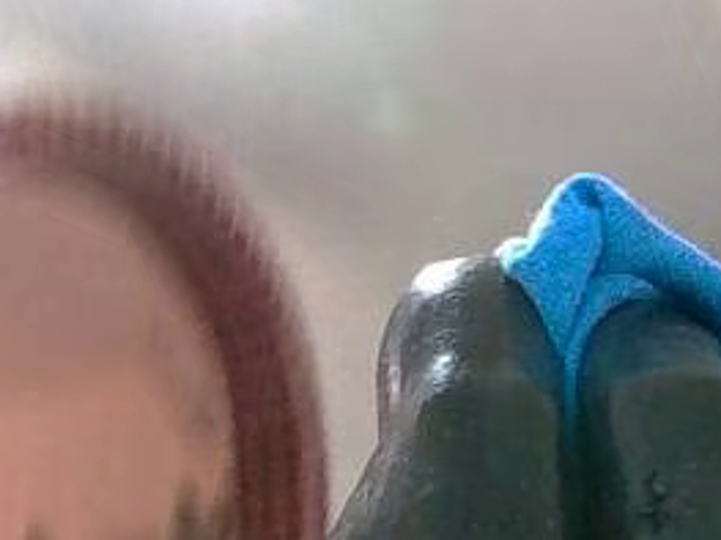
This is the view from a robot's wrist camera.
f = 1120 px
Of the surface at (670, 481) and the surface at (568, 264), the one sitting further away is the surface at (568, 264).
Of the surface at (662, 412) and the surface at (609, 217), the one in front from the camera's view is the surface at (662, 412).
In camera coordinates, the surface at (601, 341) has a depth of 8.1 centimetres.
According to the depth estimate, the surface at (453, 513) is 6.3 centimetres from the camera.
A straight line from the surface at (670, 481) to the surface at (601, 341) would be 2.0 centimetres long.
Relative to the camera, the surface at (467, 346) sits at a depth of 7.7 centimetres.
